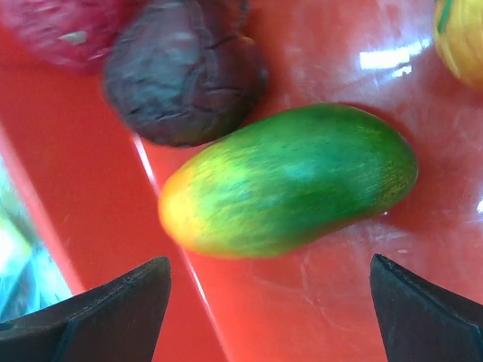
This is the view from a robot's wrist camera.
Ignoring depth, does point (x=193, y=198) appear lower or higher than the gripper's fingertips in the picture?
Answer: higher
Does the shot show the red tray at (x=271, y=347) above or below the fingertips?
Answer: below
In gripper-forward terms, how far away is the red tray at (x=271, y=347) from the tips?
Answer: 0.011 metres
